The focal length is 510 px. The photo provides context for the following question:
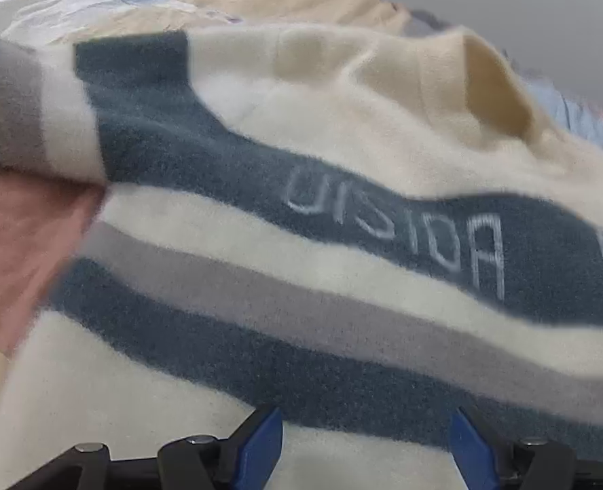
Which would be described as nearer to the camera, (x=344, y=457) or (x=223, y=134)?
(x=344, y=457)

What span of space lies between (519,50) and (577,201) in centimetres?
122.1

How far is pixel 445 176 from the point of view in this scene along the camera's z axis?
0.967ft

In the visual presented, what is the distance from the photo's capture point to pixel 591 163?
0.400m

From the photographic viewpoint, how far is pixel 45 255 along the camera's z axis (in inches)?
9.22

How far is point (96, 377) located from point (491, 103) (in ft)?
1.140

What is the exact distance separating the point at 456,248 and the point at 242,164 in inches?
4.60

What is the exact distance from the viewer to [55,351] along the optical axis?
170mm

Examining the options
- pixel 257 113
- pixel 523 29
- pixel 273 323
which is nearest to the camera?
pixel 273 323

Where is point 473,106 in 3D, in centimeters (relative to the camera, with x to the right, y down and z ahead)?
(13.0, -11.1, 37.8)

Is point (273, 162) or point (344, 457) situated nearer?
point (344, 457)

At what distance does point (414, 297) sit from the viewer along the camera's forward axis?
0.219m

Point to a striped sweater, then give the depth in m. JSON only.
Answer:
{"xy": [384, 252], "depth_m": 0.239}

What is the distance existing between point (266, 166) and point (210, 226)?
0.054 metres

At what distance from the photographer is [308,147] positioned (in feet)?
1.000

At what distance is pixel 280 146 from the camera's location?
0.300 meters

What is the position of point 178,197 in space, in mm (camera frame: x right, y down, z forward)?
(-58, -23, 240)

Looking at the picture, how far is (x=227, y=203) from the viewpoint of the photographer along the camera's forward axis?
24.0cm
